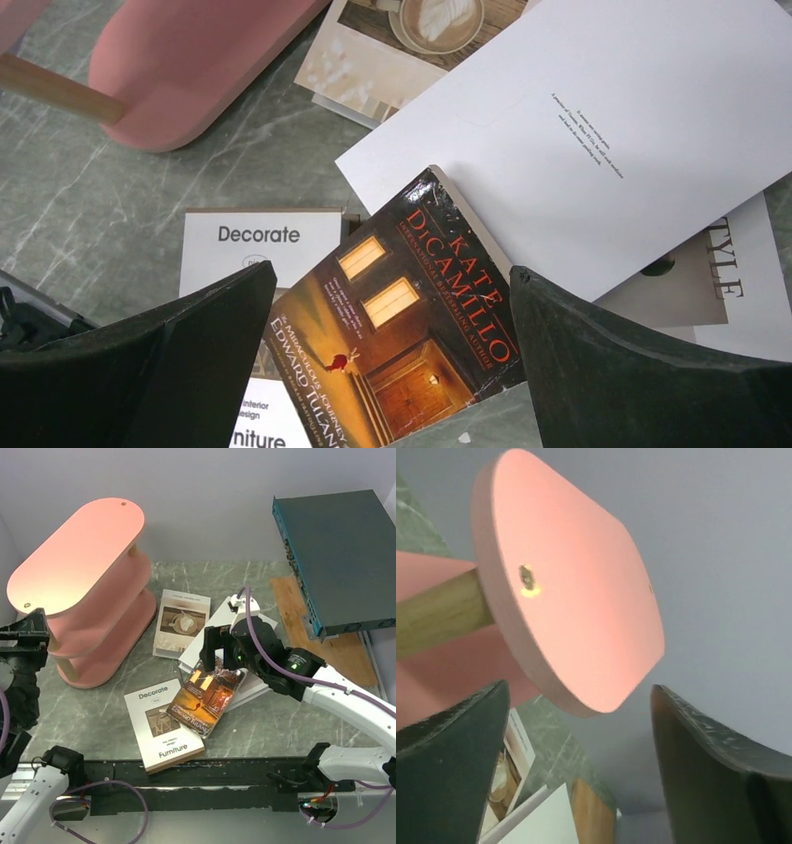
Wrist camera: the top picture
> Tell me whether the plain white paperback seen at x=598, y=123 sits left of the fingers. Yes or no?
No.
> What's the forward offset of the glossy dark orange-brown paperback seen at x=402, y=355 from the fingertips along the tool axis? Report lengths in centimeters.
1.9 centimeters.
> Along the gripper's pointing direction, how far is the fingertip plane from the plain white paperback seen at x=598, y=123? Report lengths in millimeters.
128 millimeters.
